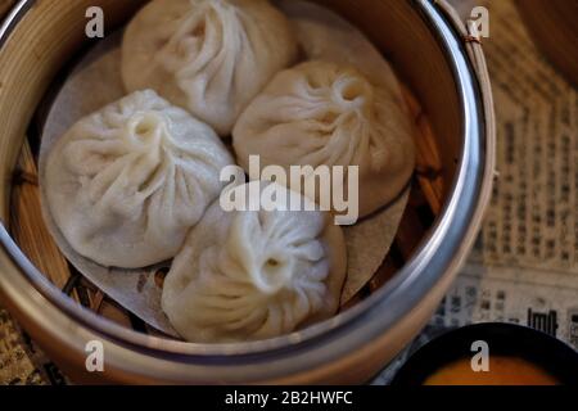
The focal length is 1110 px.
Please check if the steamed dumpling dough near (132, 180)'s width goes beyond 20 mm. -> yes
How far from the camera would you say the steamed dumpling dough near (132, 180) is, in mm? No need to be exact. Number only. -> 332
